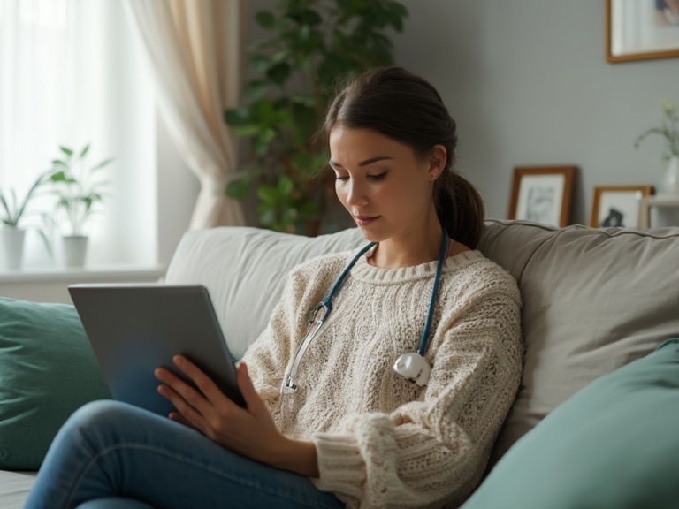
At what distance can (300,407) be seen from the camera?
1686mm

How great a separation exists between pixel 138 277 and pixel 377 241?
7.09 ft

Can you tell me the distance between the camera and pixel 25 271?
3463 mm

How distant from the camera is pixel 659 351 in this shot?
4.26 feet

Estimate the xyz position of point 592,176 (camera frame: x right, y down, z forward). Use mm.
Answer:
(967, -299, 3658)

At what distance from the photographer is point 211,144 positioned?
3.81 metres

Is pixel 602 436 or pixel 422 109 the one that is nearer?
pixel 602 436

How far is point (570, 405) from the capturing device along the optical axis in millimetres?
1150

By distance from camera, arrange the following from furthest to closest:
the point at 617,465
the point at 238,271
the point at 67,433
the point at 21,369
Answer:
1. the point at 238,271
2. the point at 21,369
3. the point at 67,433
4. the point at 617,465

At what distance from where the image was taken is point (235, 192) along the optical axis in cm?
379

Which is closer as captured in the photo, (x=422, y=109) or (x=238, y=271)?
(x=422, y=109)

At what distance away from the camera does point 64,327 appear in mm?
2007

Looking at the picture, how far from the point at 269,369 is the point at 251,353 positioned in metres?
0.07

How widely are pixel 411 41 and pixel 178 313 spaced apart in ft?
10.0

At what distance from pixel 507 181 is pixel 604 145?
1.37 ft

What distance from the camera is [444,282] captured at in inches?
64.8

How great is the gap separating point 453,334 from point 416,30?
2825 millimetres

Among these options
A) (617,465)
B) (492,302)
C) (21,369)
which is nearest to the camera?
(617,465)

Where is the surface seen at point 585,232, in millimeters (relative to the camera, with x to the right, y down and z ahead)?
(425, -37, 1653)

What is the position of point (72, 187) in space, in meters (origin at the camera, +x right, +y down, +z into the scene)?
(-1.06, -0.27, 3.73)

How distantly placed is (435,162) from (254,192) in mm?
2575

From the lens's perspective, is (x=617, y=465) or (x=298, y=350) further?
(x=298, y=350)

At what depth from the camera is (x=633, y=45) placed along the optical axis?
139 inches
